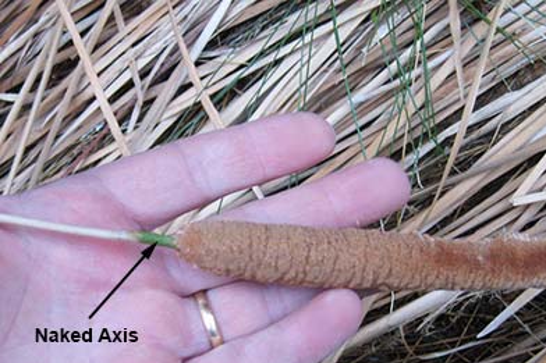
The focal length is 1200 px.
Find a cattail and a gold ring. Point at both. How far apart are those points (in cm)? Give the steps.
Cattail: pixel (378, 257), depth ≈ 40.1 cm
Gold ring: pixel (209, 320), depth ≈ 43.1 cm
Gap across the image ≈ 6.4 cm
Depth gap = 43.1 − 40.1 = 3.0 cm
Distance = √(gap across the image² + depth gap²) = √(6.4² + 3.0²) = 7.1 cm
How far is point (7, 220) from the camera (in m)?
0.392
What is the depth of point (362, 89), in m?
0.476
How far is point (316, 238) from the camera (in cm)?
39.8
